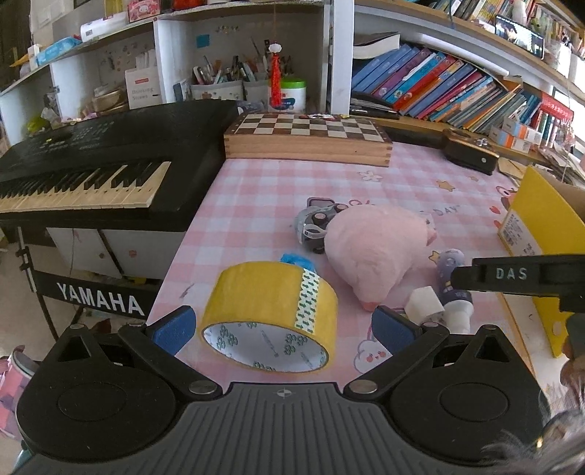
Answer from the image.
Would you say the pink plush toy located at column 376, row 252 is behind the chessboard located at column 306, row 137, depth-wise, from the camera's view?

No

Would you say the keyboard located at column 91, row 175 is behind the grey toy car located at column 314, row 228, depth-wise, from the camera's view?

Yes

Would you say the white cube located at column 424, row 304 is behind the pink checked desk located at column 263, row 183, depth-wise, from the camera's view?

No

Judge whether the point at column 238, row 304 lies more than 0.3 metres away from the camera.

No

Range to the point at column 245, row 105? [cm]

62.9

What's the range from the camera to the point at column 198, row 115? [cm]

48.7

